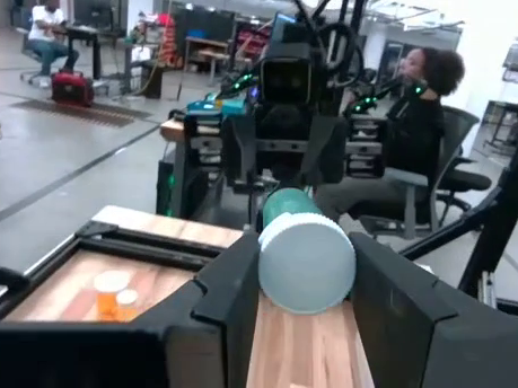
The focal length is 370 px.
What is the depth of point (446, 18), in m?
4.521
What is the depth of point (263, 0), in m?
4.765
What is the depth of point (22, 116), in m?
4.093
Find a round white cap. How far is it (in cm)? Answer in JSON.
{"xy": [308, 250], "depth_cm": 9.3}
